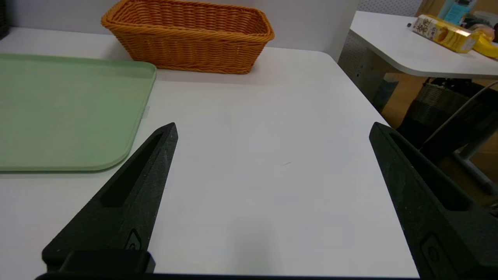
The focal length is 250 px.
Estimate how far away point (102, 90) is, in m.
0.399
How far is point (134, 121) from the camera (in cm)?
35.1
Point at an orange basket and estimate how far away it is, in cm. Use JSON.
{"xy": [186, 39], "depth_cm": 42.4}
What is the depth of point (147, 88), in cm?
42.1
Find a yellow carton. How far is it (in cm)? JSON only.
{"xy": [441, 32], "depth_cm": 87.7}
